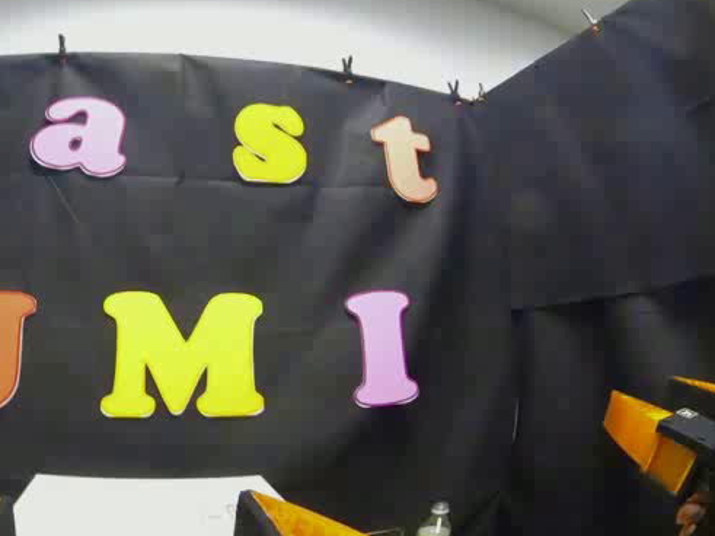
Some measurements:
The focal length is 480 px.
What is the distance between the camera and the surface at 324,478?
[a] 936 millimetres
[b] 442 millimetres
[a] 936 millimetres
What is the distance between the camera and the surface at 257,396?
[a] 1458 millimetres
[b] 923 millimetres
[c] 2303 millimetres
[b] 923 millimetres
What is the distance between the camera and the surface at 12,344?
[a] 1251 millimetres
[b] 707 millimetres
[b] 707 millimetres
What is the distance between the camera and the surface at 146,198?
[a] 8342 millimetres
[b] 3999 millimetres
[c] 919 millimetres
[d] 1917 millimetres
[c] 919 millimetres
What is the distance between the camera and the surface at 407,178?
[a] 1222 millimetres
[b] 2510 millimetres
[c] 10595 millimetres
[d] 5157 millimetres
[a] 1222 millimetres
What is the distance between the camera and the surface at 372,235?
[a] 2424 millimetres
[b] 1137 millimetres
[b] 1137 millimetres
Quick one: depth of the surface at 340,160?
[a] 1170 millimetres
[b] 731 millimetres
[a] 1170 millimetres
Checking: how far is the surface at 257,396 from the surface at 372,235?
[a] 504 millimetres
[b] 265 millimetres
[a] 504 millimetres
